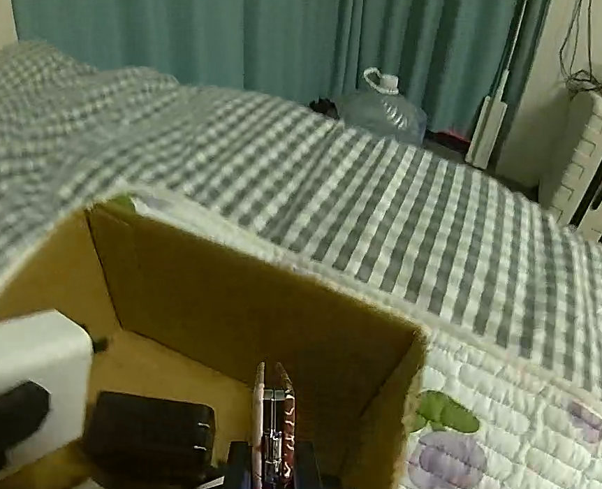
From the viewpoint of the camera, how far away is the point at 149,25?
3.338 ft

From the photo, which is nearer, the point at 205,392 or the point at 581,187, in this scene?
the point at 205,392

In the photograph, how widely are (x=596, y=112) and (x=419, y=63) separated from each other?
2.940 feet

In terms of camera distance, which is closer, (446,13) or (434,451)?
(434,451)

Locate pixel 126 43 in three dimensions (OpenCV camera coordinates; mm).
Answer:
(-437, -558, 996)

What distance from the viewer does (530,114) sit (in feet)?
5.589

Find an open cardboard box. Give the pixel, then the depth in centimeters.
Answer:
[194,283], 21.2 centimeters

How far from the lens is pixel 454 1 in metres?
1.616

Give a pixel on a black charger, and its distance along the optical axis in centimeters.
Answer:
(150, 432), 18.9 centimeters

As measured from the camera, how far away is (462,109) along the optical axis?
192.1 cm

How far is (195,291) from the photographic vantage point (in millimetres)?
215

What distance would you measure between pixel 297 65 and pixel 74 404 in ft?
5.960

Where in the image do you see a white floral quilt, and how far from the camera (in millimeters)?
(584, 465), 210 millimeters

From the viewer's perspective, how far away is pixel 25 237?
276mm

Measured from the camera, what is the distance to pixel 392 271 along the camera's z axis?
0.302 m

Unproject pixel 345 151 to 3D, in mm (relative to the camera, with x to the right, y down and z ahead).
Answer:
(44, -93, 421)

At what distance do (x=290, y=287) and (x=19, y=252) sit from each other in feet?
0.694

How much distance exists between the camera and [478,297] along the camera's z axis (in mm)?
290

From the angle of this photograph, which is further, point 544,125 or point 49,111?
point 544,125

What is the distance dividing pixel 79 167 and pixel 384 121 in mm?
1214

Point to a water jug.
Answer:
[383, 108]
